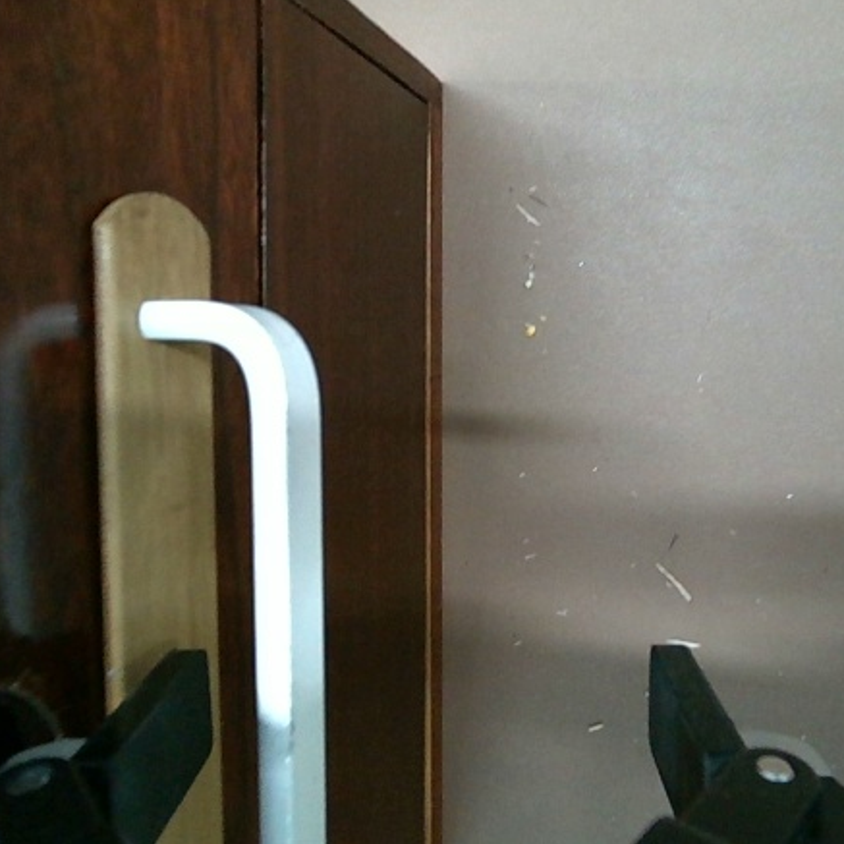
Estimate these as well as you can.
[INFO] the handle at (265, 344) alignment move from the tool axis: 2.7 cm left, then 7.3 cm up
